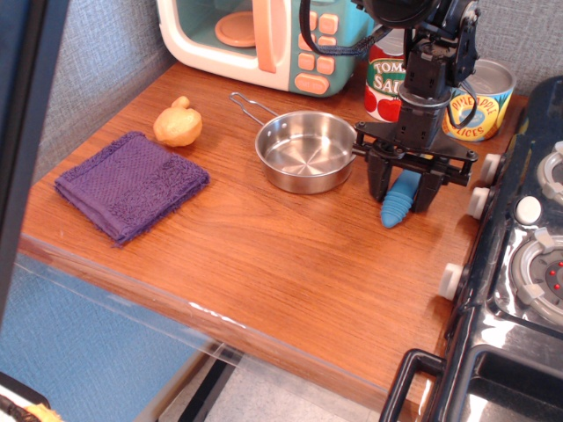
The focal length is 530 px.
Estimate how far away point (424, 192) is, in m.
0.45
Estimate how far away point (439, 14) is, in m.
0.34
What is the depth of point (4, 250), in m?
0.16
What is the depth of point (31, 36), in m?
0.14
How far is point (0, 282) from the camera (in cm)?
16.3
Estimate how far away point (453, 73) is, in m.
0.38
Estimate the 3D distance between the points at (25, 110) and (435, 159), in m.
0.37
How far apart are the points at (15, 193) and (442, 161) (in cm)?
35.6
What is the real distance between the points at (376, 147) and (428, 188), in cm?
5.6
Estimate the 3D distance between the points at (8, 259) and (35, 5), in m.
0.07
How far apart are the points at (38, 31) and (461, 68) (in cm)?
31.9
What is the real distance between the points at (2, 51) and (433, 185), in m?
0.37
